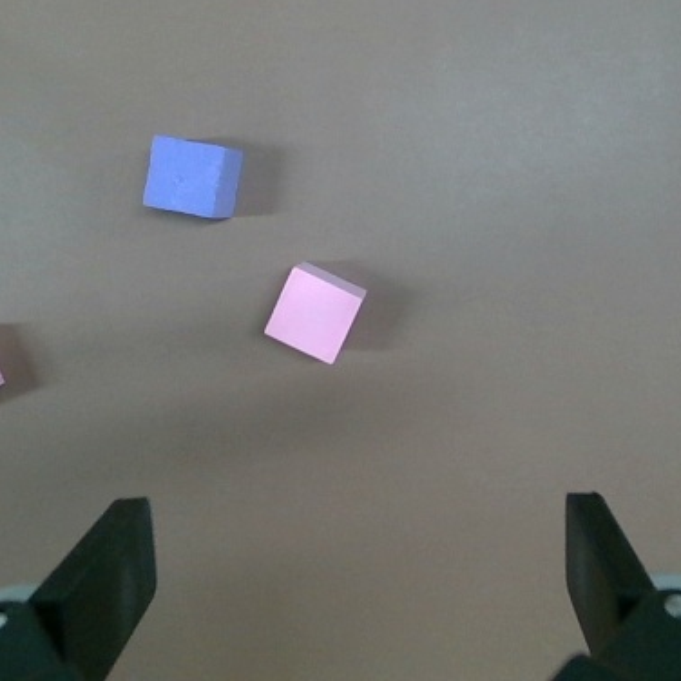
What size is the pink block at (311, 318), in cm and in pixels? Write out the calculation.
Actual size ≈ 6.7 cm
Opposite edges: (298, 348), (332, 274)
Size in pixels = √((332 - 298)² + (348 - 274)²) = 81 px
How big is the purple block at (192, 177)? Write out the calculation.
Actual size ≈ 7.3 cm
Opposite edges: (149, 170), (238, 186)
Size in pixels = √((238 - 149)² + (186 - 170)²) = 90 px
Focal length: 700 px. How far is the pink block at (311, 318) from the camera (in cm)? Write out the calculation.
Depth = focal length × actual size / size in pixels = 700 × 6.7 / 81 = 57.9 cm
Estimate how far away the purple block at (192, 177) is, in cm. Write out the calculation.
Depth = focal length × actual size / size in pixels = 700 × 7.3 / 90 = 56.8 cm
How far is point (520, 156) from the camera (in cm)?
61.9
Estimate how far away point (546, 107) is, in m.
0.615
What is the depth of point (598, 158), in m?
0.618
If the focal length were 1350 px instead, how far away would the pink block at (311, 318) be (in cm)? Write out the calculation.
Depth = focal length × actual size / size in pixels = 1350 × 6.7 / 81 = 111.7 cm
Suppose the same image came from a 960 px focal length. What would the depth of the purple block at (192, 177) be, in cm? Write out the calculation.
Depth = focal length × actual size / size in pixels = 960 × 7.3 / 90 = 77.9 cm
